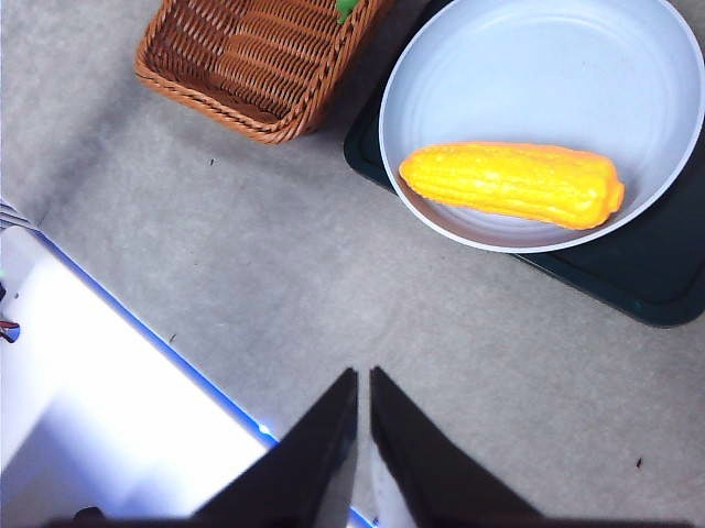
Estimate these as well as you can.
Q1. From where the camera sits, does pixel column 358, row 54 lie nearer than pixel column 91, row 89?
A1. yes

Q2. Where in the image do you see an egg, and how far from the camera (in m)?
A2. can't see any egg

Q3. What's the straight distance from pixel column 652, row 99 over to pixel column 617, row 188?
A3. approx. 0.08m

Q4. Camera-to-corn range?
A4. approx. 0.29m

